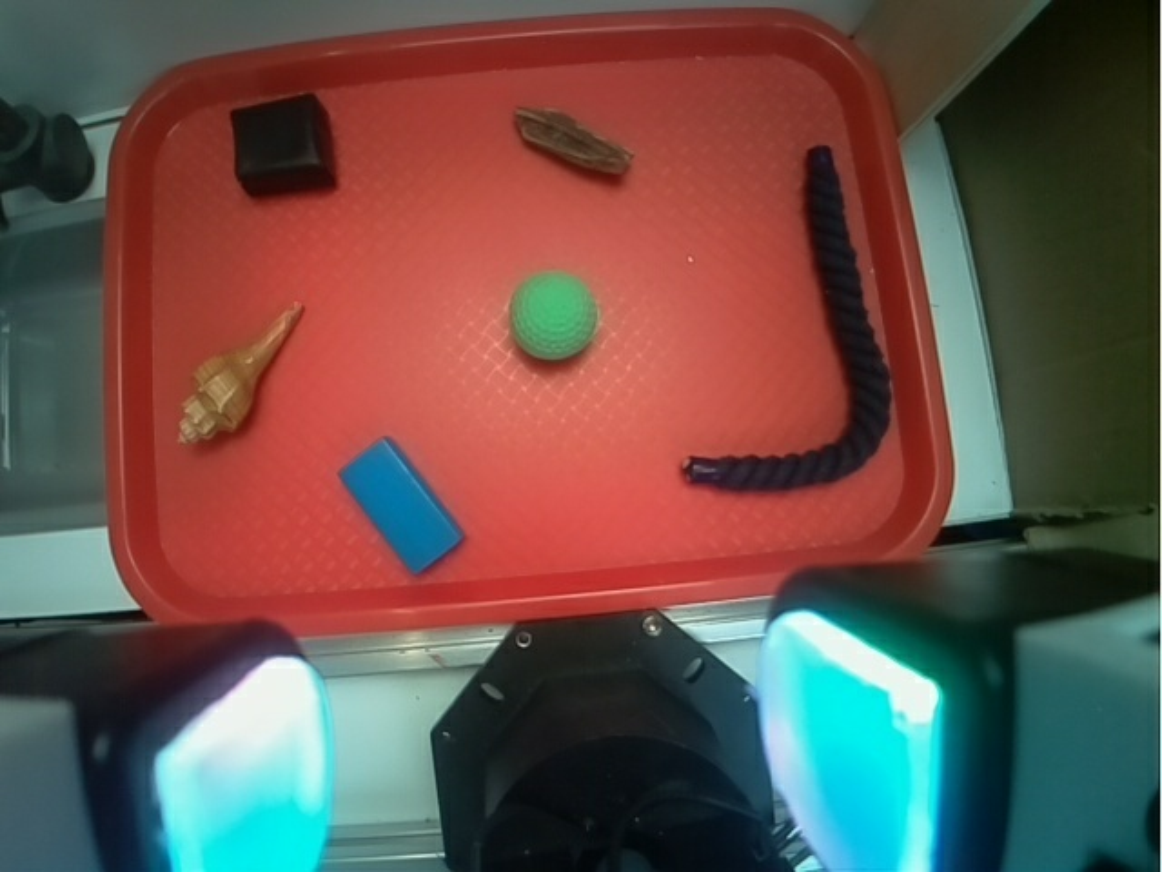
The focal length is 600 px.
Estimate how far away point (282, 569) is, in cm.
28.5
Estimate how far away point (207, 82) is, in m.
0.299
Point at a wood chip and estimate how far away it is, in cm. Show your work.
Position in the image: (572, 144)
Edges: (514, 113), (626, 169)
Span in pixels = √((626 - 514)² + (169 - 113)²) = 125 px
Physical span ≈ 6.5 cm
Depth = focal length × physical span / span in pixels = 600 × 6.5 / 125 = 31.2 cm
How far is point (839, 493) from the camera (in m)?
0.295
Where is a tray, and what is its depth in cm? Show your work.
Position in the image: (547, 589)
Edges: (105, 362), (924, 280)
Span in pixels = √((924 - 105)² + (362 - 280)²) = 823 px
Physical span ≈ 40.6 cm
Depth = focal length × physical span / span in pixels = 600 × 40.6 / 823 = 29.6 cm
